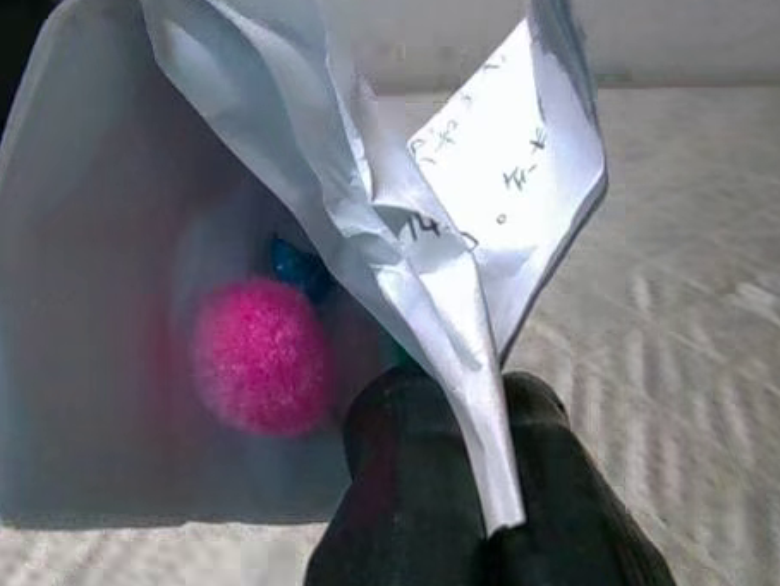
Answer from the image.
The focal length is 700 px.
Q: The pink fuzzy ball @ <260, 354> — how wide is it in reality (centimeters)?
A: around 2 cm
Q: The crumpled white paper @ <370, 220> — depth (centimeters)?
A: around 9 cm
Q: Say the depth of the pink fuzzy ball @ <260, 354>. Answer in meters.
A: around 0.10 m
